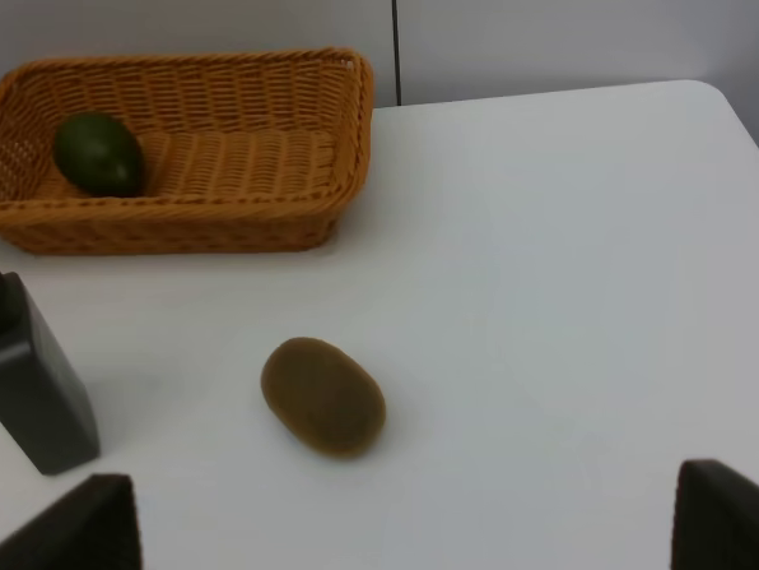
With respect to the gripper tips, the lateral displacement of the dark green bottle is 6.9 in left.
The gripper's remaining advance to be level with the dark green bottle is 9.6 in.
